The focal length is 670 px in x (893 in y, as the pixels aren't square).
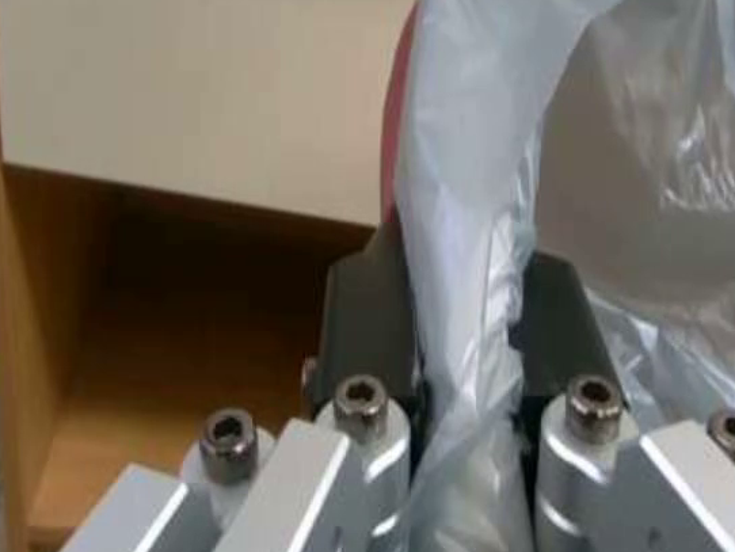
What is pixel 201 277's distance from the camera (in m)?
0.632

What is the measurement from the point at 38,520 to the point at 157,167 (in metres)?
0.225

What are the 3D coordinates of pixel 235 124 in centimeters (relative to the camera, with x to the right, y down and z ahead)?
(-6.4, -5.5, 32.0)

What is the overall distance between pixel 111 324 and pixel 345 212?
303 mm

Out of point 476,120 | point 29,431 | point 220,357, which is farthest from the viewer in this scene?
point 220,357

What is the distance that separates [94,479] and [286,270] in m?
0.252

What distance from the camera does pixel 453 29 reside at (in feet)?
0.356

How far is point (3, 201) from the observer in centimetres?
33.0

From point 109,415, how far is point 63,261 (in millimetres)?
103

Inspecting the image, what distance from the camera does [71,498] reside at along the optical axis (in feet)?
1.495

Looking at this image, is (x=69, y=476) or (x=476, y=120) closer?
(x=476, y=120)

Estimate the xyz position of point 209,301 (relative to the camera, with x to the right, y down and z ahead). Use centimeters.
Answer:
(-14.5, 1.7, 61.3)

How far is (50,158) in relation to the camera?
0.320 metres

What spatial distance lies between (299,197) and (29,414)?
0.213 m

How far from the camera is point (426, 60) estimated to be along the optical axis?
0.108 meters

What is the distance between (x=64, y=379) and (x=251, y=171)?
25.2 centimetres

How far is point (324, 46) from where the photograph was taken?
0.306m

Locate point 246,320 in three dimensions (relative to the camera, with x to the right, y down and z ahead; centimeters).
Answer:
(-11.0, 3.0, 60.9)

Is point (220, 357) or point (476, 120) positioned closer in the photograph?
point (476, 120)

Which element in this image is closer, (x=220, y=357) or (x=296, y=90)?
(x=296, y=90)

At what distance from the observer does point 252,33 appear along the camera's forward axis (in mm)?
299

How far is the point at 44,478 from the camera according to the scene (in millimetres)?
461

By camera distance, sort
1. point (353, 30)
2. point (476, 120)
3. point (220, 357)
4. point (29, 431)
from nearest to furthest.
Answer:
1. point (476, 120)
2. point (353, 30)
3. point (29, 431)
4. point (220, 357)
